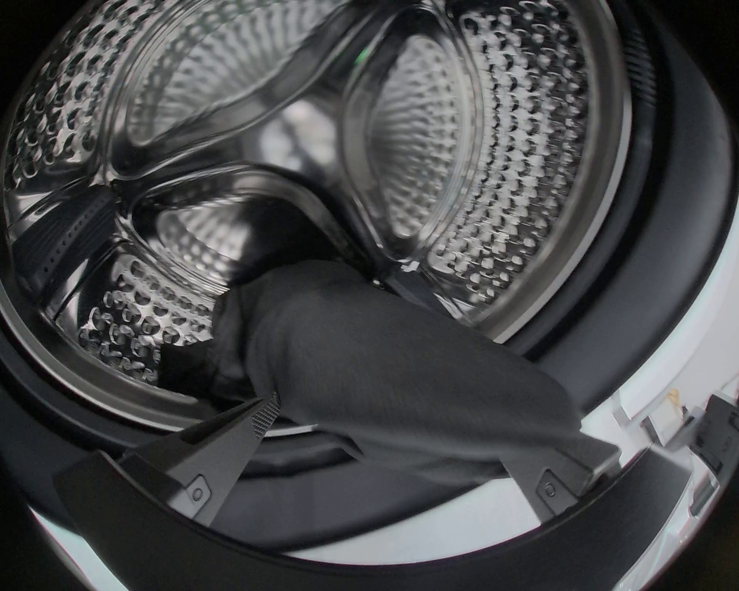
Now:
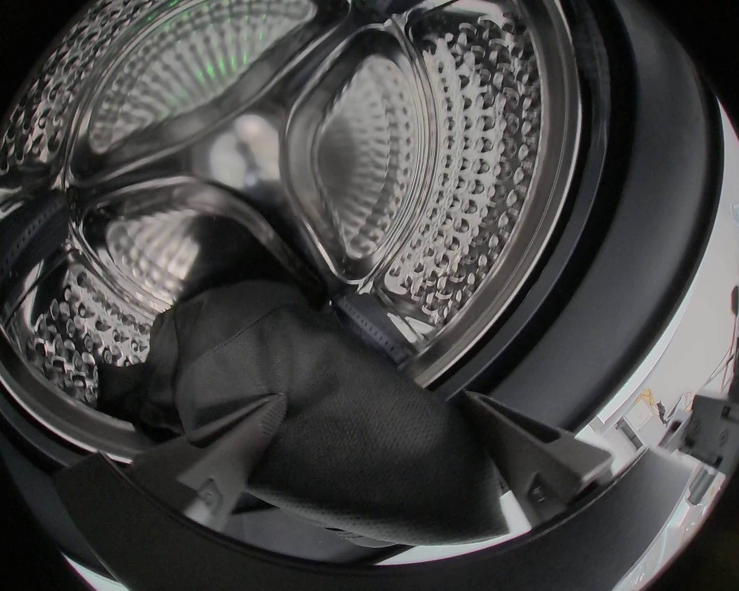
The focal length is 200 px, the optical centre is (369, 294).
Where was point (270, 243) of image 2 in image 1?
[323, 223]
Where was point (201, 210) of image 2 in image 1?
[254, 195]
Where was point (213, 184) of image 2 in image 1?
[266, 169]
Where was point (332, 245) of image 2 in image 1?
[381, 225]
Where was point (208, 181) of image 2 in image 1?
[261, 166]
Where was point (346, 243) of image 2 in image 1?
[393, 222]
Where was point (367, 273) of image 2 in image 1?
[413, 252]
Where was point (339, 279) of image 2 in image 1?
[387, 258]
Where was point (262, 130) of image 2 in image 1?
[310, 115]
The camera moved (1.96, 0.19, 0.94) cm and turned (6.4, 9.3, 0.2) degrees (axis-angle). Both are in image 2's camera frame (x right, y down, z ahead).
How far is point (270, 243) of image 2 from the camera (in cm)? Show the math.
In image 1: (323, 223)
Lens distortion: too large to triangulate
Estimated depth ~ 21.2 cm
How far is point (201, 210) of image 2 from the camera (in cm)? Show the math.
In image 1: (254, 195)
Lens distortion: too large to triangulate
Estimated depth ~ 16.3 cm
